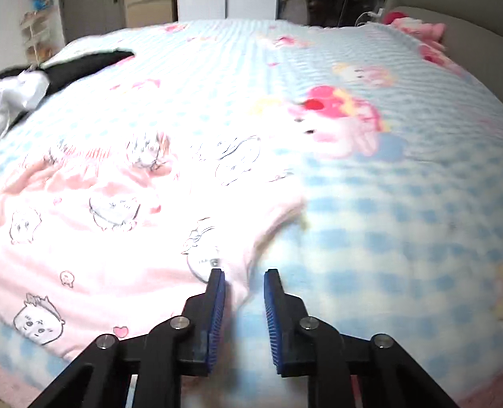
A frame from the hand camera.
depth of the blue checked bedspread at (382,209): 157 mm
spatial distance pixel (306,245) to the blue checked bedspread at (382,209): 68 mm
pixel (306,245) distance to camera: 137 mm
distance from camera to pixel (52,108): 338 mm
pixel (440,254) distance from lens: 136 mm
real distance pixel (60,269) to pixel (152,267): 69 mm
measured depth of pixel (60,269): 119 mm
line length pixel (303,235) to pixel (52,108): 513 mm
